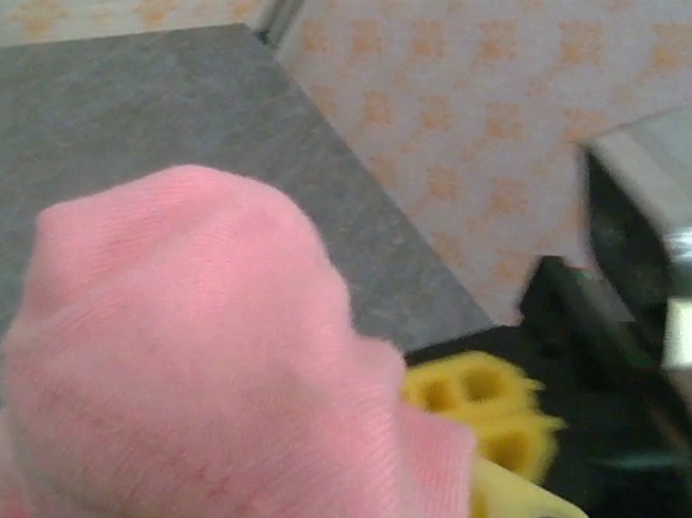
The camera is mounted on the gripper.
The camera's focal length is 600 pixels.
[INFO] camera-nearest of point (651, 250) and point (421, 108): point (651, 250)
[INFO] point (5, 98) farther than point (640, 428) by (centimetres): 42.5
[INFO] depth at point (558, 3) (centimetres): 62.9
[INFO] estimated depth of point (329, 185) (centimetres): 73.9
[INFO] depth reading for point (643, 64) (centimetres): 60.0
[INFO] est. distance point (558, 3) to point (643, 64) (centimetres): 11.1
